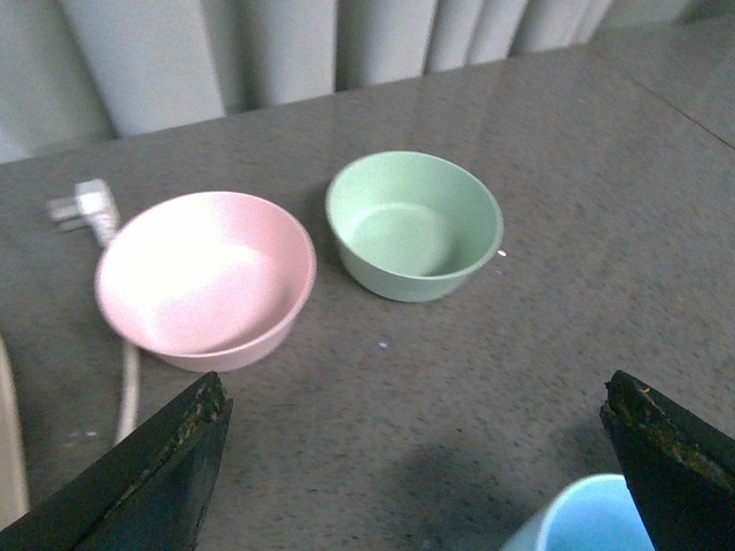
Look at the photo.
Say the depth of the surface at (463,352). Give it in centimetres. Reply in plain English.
30.2 cm from the camera.
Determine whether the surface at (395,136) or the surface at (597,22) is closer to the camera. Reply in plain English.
The surface at (395,136) is in front.
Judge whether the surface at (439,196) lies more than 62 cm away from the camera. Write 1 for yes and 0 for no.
0
